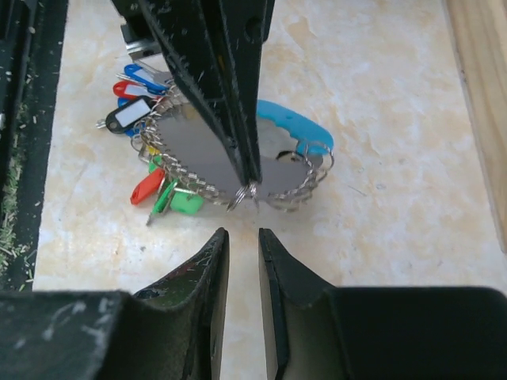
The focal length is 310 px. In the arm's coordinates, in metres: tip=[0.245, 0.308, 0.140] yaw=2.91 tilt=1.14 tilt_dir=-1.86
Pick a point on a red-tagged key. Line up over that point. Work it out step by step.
Red-tagged key: at (127, 90)
Where the gripper would land: (226, 253)
Error right in the picture ≈ -0.099 m
Error up in the picture ≈ 0.151 m
Picture right, in the arm's axes = (cos(yaw), sin(yaw)) = (cos(2.91), sin(2.91)) = (-0.973, 0.230)
Picture up, in the arm's axes = (-sin(yaw), cos(yaw)) = (-0.230, -0.973)
Move = error right * picture right + error up * picture up = -0.099 * (-0.973, 0.230) + 0.151 * (-0.230, -0.973) = (0.062, -0.170) m
New position = tip + move = (0.245, 0.308) + (0.062, -0.170) = (0.307, 0.138) m
Distance to move = sqrt(0.062^2 + (-0.170)^2) = 0.181 m
Lined up to begin with (within 0.02 m)? 0.181 >= 0.02, so no
